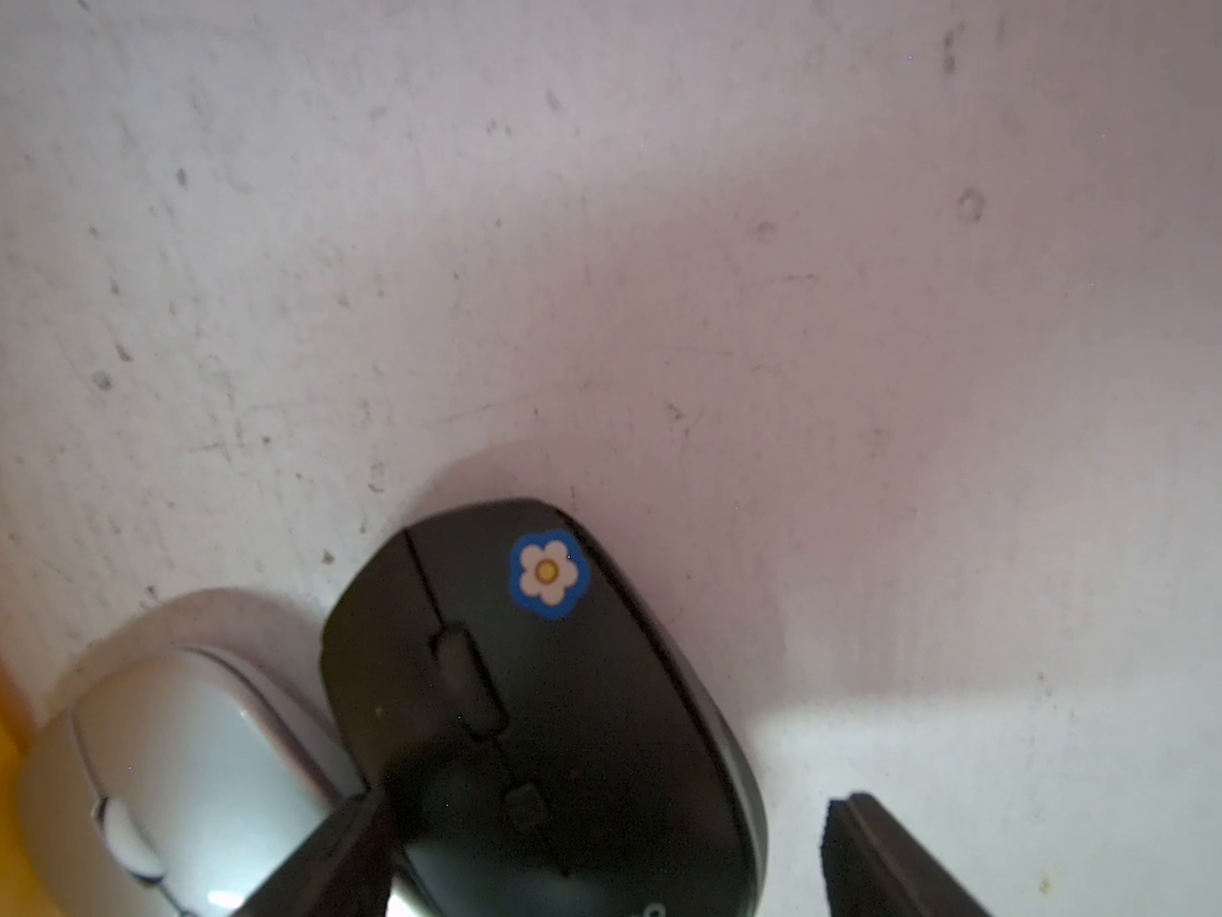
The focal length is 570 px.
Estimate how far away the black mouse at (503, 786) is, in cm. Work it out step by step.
Real span ≈ 5.4 cm
Opposite edges: (404, 851), (688, 666)
Span in the image = sqrt((688 - 404)^2 + (851 - 666)^2) = 339 px
Distance = focal length * real span / span in the image = 570 * 5.4 / 339 = 9.1 cm
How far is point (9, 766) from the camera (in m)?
0.10
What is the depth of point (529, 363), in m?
0.10
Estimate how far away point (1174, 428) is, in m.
0.11
